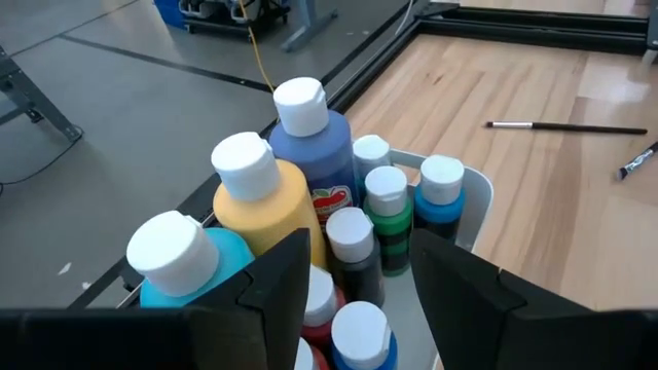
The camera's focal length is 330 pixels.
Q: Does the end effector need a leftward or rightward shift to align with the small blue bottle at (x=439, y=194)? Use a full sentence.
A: Compared with the jaws, the small blue bottle at (x=439, y=194) is off to the right.
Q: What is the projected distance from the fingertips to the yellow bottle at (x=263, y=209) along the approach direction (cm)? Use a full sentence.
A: Moving straight along its axis, the tool tip reaches the level of the yellow bottle at (x=263, y=209) after 4.9 centimetres.
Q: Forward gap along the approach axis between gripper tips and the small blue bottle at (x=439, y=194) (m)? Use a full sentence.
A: Depth-wise, along the approach, the small blue bottle at (x=439, y=194) lies in front of the fingers by 0.100 metres.
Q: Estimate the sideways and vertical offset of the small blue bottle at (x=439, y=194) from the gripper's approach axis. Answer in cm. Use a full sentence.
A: In the tool frame, pointing the fingers straight at the small blue bottle at (x=439, y=194) calls for a shift of 5.8 centimetres to the right and 2.0 centimetres down.
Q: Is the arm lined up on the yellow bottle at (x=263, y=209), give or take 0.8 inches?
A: No
